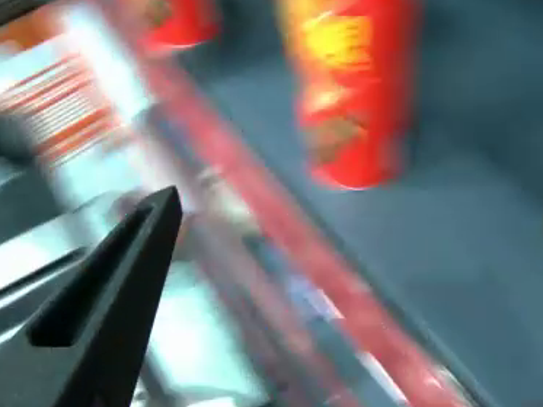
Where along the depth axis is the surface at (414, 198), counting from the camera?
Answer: 32.4 centimetres.
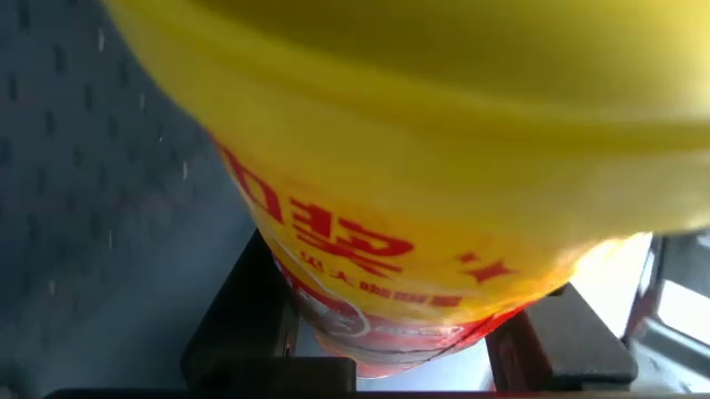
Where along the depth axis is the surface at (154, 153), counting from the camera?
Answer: 27.6 centimetres.
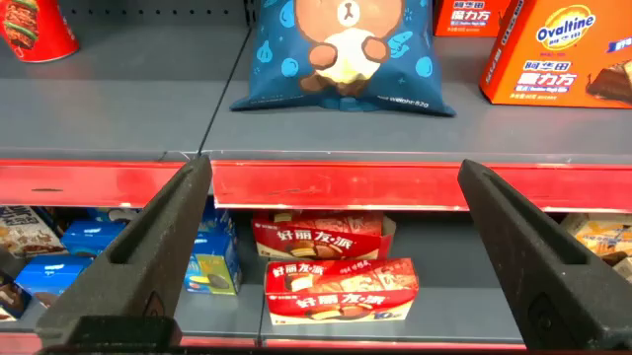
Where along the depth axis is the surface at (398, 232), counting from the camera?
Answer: 64.6 centimetres.
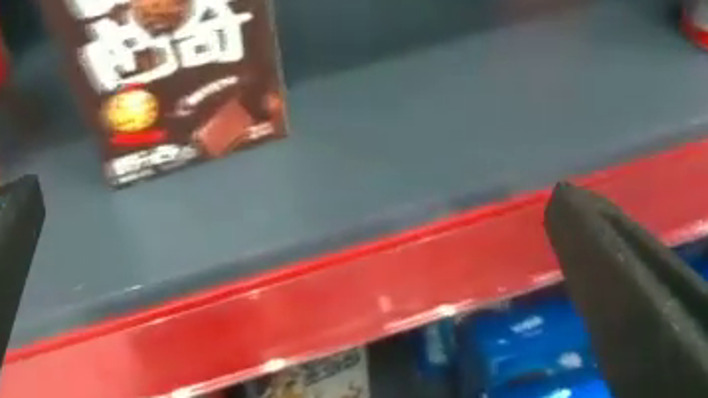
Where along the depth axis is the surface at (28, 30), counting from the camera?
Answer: 43.5 centimetres.
